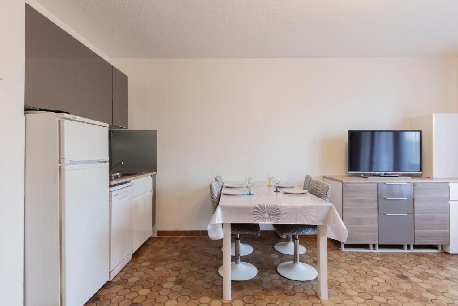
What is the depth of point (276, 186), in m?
2.248
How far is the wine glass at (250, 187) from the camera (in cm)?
245.0
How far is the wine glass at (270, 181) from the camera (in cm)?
251.1
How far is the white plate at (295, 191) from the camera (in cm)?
211.3
